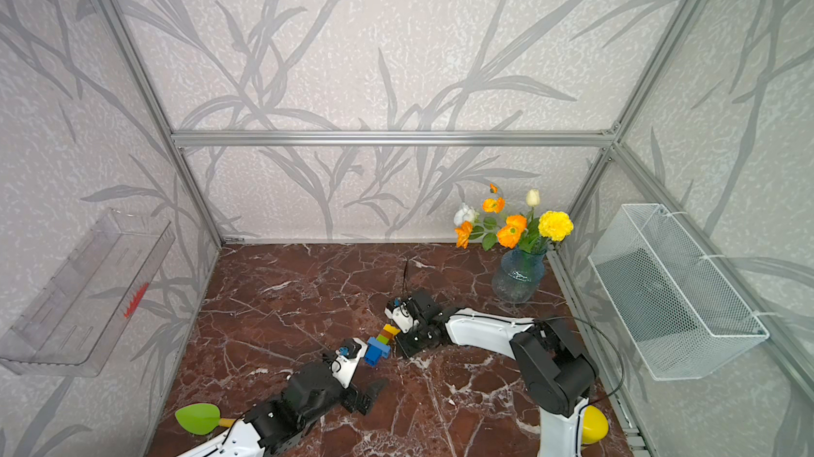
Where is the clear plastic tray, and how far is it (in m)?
(75, 315), 0.686 m
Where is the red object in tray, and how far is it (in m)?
(140, 293), 0.701 m
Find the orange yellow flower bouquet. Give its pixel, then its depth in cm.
(531, 233), 88.7 cm
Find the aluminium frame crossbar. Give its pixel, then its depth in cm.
(569, 138), 95.8 cm
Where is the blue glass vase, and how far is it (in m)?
(518, 273), 0.994 m
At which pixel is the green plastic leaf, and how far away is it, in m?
(201, 418), 0.847 m
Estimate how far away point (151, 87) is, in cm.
85.2
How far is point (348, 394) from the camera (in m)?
0.696
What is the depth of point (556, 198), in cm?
114.4
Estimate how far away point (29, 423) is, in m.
0.595
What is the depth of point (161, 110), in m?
0.894
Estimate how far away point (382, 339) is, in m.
0.962
